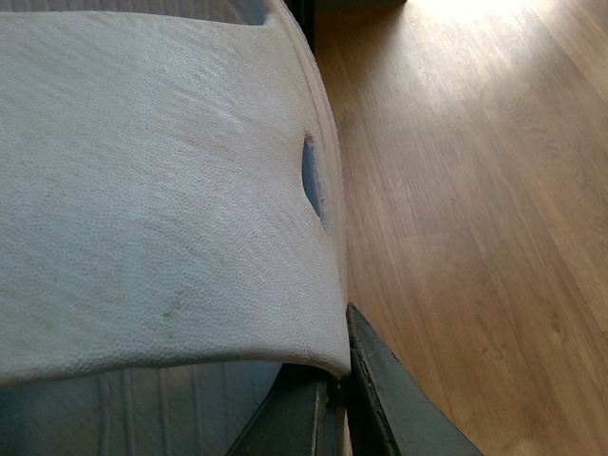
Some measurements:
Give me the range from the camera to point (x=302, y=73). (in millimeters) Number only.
95
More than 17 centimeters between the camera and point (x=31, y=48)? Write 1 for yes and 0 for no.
0
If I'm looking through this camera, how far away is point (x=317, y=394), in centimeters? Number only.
6.4
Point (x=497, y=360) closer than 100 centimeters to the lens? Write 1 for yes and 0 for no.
1
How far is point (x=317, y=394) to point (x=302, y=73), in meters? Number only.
0.075
